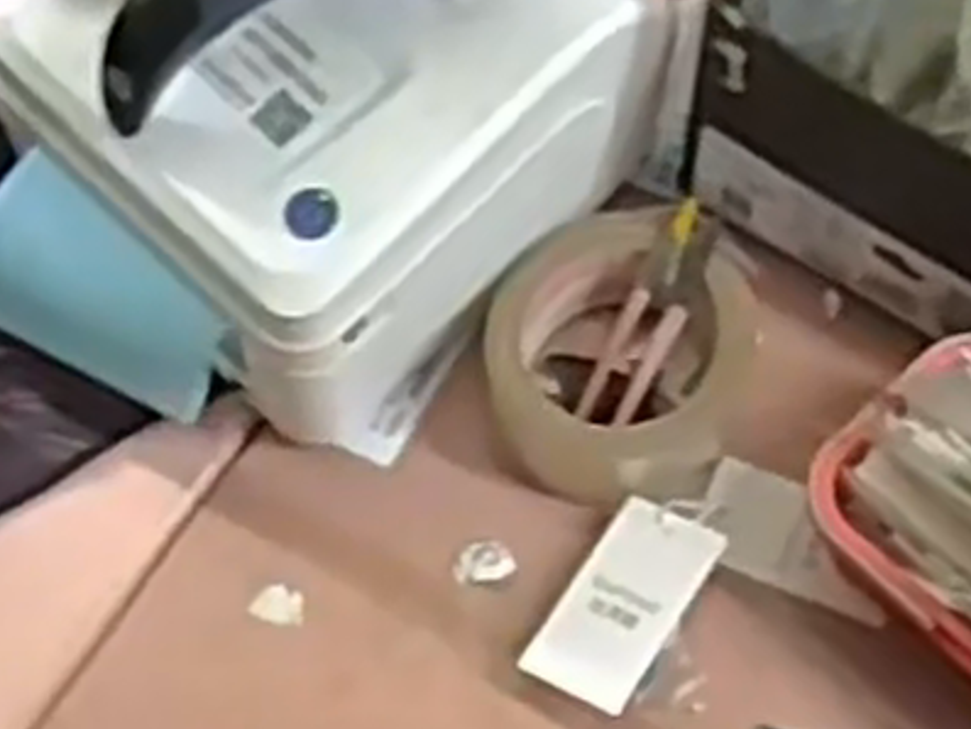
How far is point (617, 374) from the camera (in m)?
0.670
